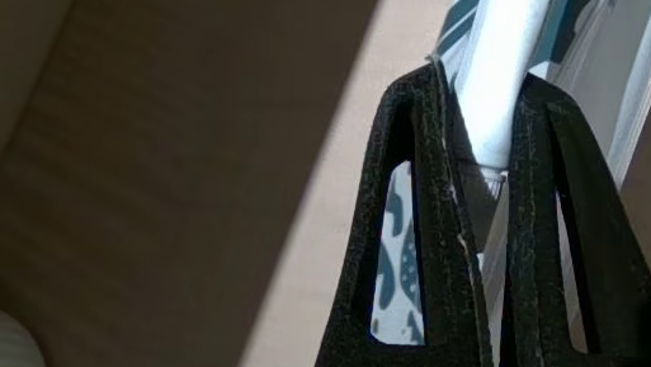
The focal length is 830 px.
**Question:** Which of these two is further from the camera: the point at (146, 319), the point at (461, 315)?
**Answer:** the point at (146, 319)

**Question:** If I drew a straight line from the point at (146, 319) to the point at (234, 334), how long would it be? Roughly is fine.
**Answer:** 4 cm

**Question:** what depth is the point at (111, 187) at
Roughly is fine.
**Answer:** 34 cm

